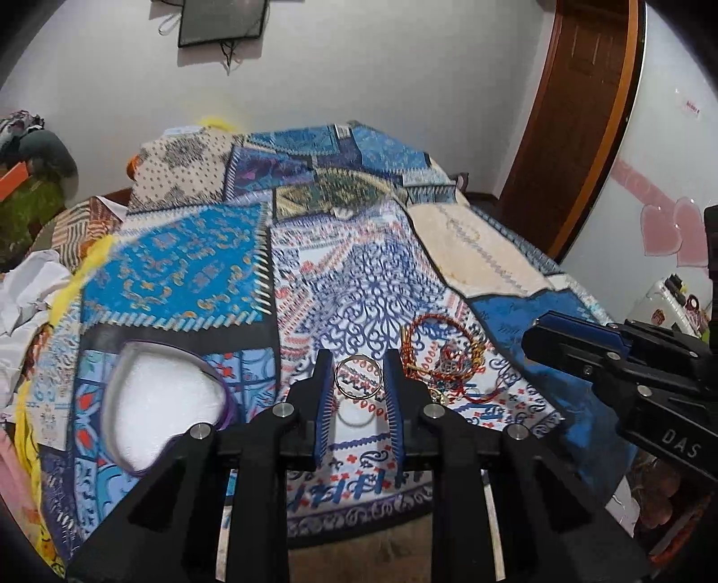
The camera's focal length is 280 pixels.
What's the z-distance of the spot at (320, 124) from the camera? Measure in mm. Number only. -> 1272
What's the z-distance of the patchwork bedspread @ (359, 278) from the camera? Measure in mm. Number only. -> 219
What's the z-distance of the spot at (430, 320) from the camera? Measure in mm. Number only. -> 200
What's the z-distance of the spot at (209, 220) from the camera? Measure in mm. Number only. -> 338
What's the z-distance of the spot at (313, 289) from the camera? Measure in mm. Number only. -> 246
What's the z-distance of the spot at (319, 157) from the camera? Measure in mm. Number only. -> 649
